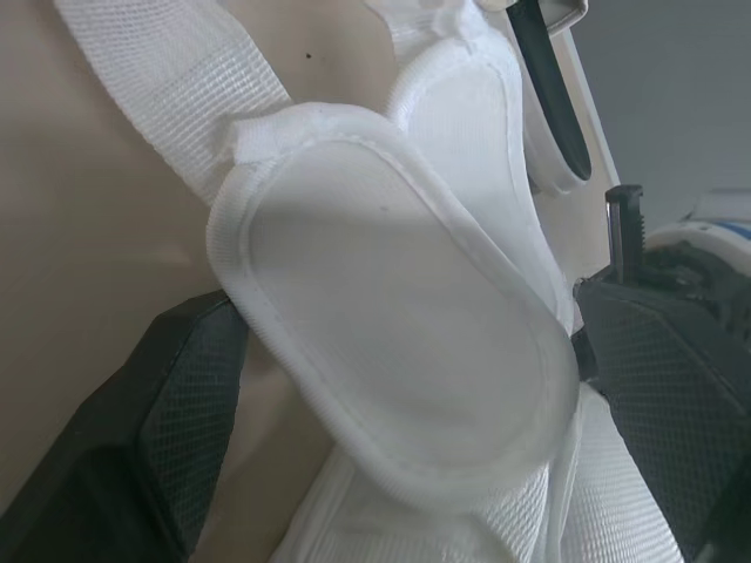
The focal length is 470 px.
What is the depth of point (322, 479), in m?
0.106
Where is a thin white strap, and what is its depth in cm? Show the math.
Pixel: (178, 63)
Edges: (122, 110), (237, 21)
Size in the image = √((237 - 122)² + (110 - 21)²) = 145 px
Physical size ≈ 3.2 cm
Depth = focal length × physical size / size in the image = 470 × 3.2 / 145 = 10.4 cm
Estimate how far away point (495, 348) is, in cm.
9.4
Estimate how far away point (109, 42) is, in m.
0.096
